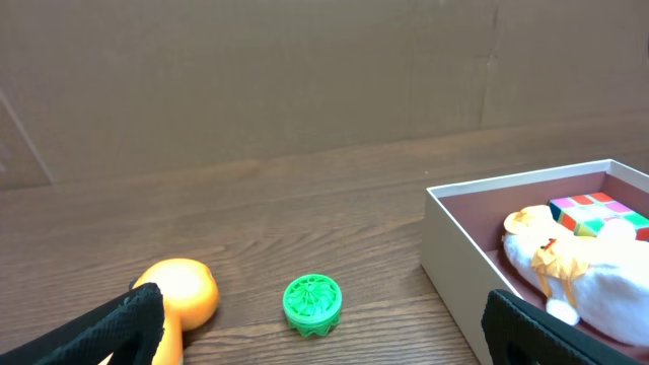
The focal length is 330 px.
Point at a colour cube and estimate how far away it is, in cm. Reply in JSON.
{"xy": [582, 212], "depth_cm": 30.1}
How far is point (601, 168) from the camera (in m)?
0.316
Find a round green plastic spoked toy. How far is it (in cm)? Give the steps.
Pixel: (311, 294)
Edge pixels: (312, 274), (312, 334)
Size in pixels = 334 - 274 = 60 px
True size: about 5.3 cm
Depth = focal length * true size / size in pixels = 330 * 5.3 / 60 = 29.1 cm
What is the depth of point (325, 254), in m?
0.367
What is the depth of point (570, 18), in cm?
56.6
